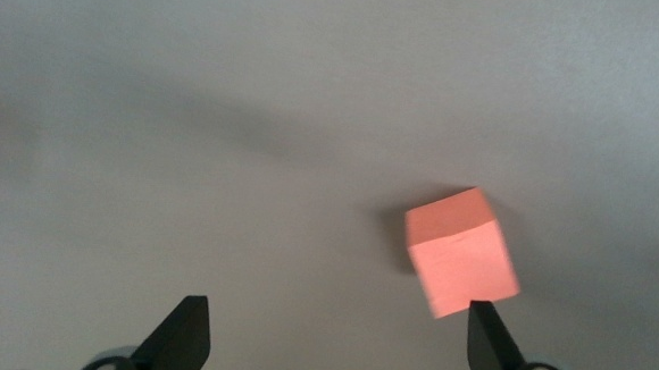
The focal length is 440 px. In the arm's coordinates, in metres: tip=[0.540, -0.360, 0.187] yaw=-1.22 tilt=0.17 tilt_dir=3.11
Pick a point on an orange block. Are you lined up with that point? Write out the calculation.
Orange block: at (456, 243)
Where the gripper would land: (368, 178)
Error right in the image ≈ 0.062 m
Error up in the image ≈ -0.028 m
Image right, in the arm's axes = (cos(yaw), sin(yaw)) = (cos(-1.22), sin(-1.22)) = (0.344, -0.939)
Image up, in the arm's axes = (-sin(yaw), cos(yaw)) = (0.939, 0.344)
Move = error right × image right + error up × image up = 0.062 × (0.344, -0.939) + (-0.028) × (0.939, 0.344) = (-0.005, -0.068) m
New position = tip + move = (0.540, -0.360) + (-0.005, -0.068) = (0.535, -0.428) m
Length of the move = √((-0.005)² + (-0.068)²) = 0.068 m
Lined up (within 0.02 m)? 0.068 ≥ 0.02, so no
